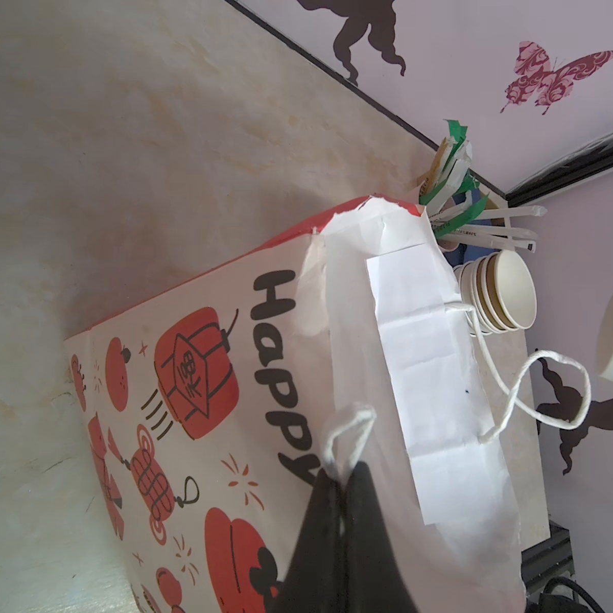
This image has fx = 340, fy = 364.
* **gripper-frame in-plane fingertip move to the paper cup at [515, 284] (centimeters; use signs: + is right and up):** (20.4, -8.0)
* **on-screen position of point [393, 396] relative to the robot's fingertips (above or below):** above
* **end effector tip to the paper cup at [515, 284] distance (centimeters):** 36.6
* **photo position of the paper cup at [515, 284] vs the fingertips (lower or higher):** higher
